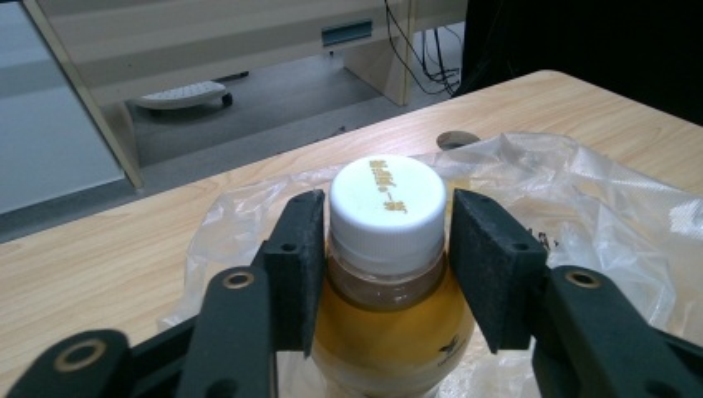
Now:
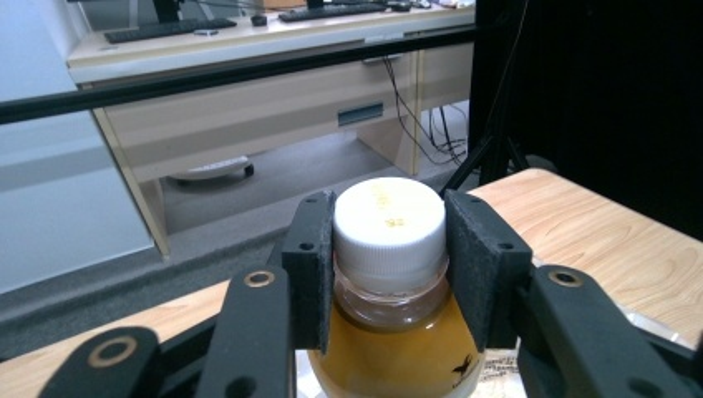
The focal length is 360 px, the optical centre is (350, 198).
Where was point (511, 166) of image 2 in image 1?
hidden
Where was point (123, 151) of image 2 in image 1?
[76, 68]
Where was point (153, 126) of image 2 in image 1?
[109, 39]
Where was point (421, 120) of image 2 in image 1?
[414, 44]
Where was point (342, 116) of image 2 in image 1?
[327, 35]
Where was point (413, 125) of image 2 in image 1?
[405, 48]
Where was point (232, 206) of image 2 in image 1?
[210, 137]
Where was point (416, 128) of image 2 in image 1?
[408, 52]
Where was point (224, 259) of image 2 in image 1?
hidden
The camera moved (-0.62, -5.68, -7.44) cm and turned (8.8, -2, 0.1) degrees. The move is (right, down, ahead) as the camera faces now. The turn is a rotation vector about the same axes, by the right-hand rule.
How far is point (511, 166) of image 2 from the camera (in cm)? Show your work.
Same point in image 1: hidden, so can't triangulate
Estimated depth: about 149.9 cm
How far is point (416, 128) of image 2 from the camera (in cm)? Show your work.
Same point in image 1: (408, 52)
Lens distortion: small
Corrected for the turn = (408, 52) rotated by (-8.8, 2, -0.1) degrees = (418, 112)
Parallax in y = 112 - 128 = -16 px
Pixels from centre = 112 - 198 = -86 px
Depth = (focal length * move down - pixels from centre * move ahead) / parallax = (360 * (-5.68) - (-86) * (-7.44)) / (-16) = (-2044.8 - 639.84) / (-16) = -2684.64 / (-16) = 167.8 cm
